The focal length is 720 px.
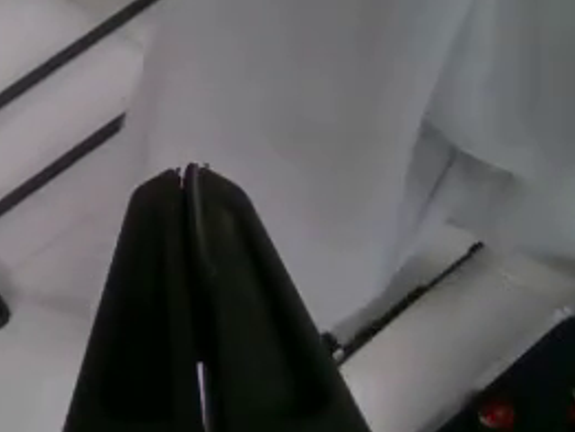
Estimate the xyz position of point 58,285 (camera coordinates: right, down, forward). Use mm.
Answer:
(-314, 97, 948)

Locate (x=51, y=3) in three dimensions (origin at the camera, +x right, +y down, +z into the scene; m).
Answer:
(-0.370, -0.339, 1.083)

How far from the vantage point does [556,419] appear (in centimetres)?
74.3

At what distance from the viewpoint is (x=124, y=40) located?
1076 millimetres

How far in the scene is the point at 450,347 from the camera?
0.734m

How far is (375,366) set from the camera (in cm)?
71.8

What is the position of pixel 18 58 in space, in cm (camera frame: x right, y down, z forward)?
(-41.1, -24.5, 104.5)

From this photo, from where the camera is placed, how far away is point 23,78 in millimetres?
1034

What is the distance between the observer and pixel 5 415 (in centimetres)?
88.1

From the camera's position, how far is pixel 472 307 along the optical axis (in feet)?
2.461

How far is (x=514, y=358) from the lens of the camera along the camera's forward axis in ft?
2.418

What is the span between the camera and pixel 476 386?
0.726m

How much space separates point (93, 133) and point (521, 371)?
0.632m
